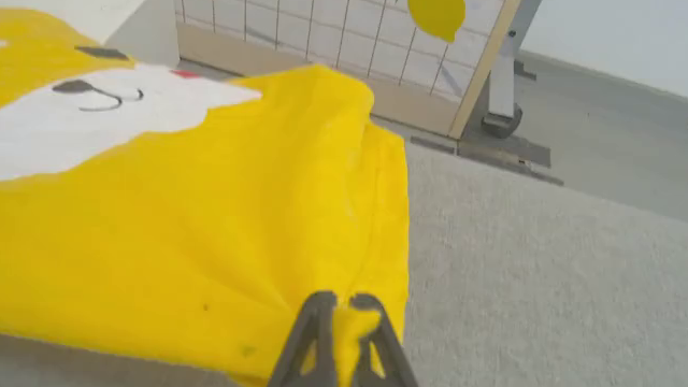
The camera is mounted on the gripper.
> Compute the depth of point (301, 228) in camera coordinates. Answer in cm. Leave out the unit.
18.2
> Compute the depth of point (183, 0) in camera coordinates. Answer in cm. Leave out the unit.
82.4
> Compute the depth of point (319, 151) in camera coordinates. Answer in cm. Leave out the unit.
21.3
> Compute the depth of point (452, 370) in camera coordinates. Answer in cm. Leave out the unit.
21.0
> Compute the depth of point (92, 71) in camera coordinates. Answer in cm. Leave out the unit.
25.4
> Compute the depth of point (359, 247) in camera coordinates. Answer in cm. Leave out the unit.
18.7
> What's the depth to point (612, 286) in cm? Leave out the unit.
26.2
